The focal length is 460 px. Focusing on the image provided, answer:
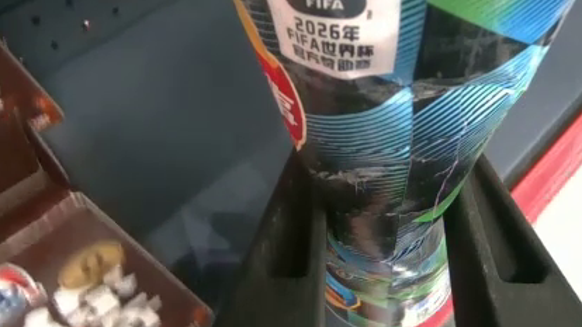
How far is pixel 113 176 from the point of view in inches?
12.22

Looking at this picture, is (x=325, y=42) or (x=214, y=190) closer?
(x=325, y=42)

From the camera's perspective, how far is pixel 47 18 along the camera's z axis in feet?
1.096

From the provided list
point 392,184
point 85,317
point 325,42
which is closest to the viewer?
point 325,42

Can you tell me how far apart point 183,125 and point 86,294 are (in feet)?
0.581

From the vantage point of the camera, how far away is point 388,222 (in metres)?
0.087

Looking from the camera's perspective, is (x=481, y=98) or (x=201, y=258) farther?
(x=201, y=258)

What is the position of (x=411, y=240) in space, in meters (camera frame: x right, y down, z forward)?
(0.025, 0.016, 0.094)

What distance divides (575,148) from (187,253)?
297 mm

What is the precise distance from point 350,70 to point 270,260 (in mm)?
41

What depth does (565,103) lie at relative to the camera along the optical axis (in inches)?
12.68

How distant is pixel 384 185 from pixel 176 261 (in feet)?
0.733

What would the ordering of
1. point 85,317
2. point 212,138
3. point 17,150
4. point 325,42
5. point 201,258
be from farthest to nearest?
point 212,138 → point 201,258 → point 85,317 → point 17,150 → point 325,42

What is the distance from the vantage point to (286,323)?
73 millimetres

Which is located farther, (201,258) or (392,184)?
(201,258)

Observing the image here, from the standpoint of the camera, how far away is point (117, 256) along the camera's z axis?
0.165 metres

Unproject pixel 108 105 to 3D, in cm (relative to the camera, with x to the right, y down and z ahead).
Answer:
(-12.7, -4.1, 34.0)

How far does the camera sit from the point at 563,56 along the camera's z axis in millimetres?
342

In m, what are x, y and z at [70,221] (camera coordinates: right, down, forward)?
(-0.062, 0.017, 0.139)

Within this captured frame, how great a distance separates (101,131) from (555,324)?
316mm

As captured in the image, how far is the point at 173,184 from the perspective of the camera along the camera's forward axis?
305 millimetres

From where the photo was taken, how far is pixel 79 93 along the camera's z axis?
0.348 metres

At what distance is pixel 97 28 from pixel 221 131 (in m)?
0.130
